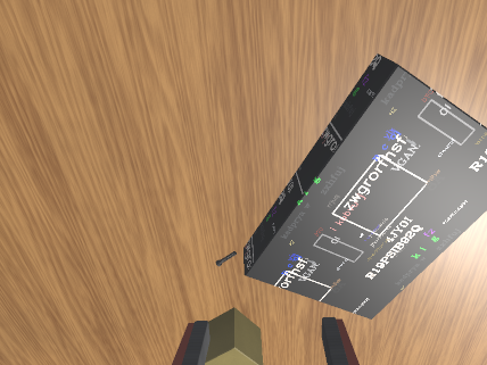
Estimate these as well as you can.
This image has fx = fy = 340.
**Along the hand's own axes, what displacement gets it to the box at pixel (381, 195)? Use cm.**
6.7cm to the right, 5.0cm up, 5.1cm forward

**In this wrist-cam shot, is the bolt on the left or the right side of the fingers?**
left

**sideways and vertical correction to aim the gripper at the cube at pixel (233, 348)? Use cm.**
2.4cm to the left, 7.1cm down

